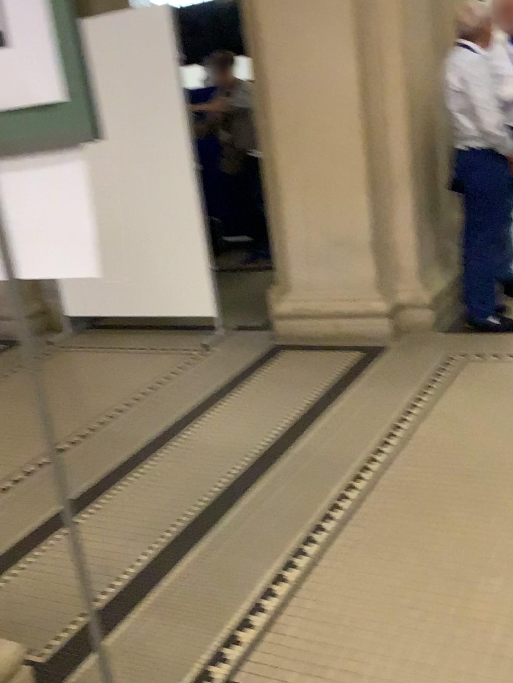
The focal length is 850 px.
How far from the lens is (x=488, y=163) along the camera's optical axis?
176 inches

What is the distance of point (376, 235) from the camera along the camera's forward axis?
188 inches

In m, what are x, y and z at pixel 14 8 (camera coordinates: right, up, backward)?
(-0.39, 0.53, -1.38)

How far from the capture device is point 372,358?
4507 mm

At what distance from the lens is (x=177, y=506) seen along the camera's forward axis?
318 cm

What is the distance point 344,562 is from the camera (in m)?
2.67

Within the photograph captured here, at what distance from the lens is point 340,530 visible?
9.39 feet

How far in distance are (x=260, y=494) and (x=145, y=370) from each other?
1799 millimetres

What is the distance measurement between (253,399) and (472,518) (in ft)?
5.16

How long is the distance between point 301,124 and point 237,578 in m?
2.76

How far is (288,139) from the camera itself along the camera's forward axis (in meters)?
4.68

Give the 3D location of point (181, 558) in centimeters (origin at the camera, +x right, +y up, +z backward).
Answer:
(-25, -73, -281)

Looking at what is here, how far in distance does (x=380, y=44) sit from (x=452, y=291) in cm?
144

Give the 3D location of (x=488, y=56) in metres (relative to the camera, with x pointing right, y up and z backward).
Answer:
(1.15, 1.42, -4.38)

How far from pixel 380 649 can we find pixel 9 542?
1486 millimetres

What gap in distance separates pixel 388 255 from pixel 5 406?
2280mm

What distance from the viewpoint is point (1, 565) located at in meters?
2.88

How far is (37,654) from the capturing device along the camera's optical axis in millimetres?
2399
